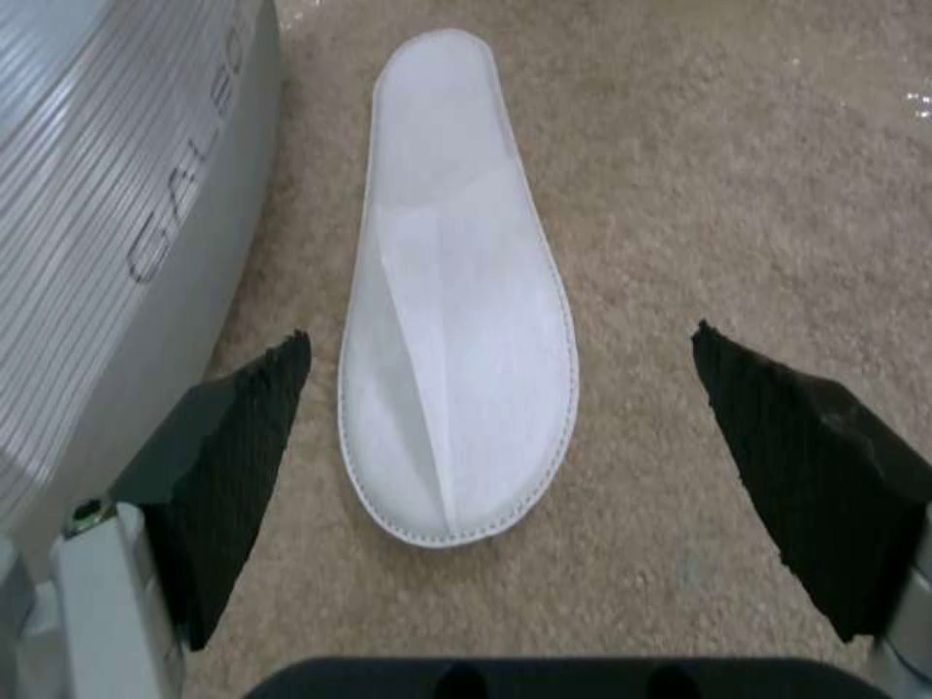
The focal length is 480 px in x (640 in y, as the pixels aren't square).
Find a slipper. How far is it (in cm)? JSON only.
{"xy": [456, 320], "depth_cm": 21.3}
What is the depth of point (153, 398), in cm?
18.8
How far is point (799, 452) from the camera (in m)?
0.083
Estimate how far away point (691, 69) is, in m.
0.281
